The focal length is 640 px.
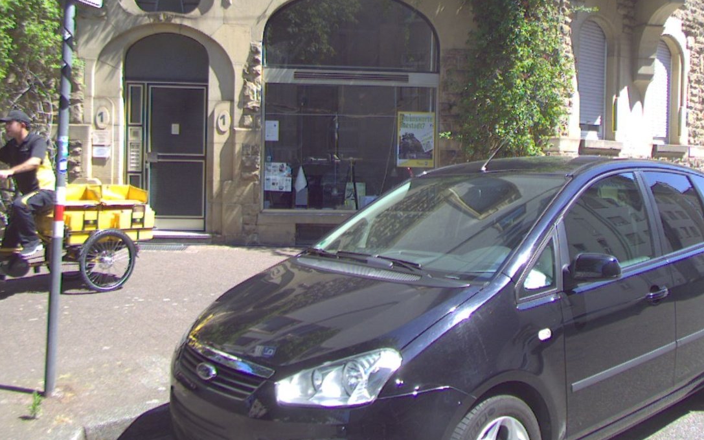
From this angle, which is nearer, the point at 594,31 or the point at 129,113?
the point at 129,113

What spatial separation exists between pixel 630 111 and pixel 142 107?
8404mm

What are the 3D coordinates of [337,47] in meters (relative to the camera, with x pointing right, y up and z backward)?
(-0.32, 3.83, -14.62)

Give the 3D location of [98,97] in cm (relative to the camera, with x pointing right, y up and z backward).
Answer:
(-379, 177, -954)

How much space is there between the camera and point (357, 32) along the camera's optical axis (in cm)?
1464

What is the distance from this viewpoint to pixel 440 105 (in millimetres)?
10003

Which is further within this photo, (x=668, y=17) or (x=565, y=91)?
(x=668, y=17)

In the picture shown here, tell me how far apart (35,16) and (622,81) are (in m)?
9.57

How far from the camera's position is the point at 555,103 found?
31.3 ft

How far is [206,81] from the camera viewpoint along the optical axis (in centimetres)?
985

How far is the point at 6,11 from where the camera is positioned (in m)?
9.24

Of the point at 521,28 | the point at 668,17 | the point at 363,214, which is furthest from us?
the point at 668,17

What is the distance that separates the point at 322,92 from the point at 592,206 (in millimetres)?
9984

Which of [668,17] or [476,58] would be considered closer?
[476,58]

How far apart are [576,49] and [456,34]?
204cm

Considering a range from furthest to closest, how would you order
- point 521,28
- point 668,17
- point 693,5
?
point 693,5
point 668,17
point 521,28

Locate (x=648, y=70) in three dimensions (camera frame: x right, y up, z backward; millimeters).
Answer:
(5326, 2569, -11348)

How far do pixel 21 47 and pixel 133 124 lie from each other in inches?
74.0

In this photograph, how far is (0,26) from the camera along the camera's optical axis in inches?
363

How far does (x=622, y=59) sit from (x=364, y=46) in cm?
581

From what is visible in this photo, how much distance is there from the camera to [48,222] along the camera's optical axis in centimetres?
629

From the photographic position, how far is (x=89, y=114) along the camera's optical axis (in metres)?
9.53

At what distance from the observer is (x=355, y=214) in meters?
4.05
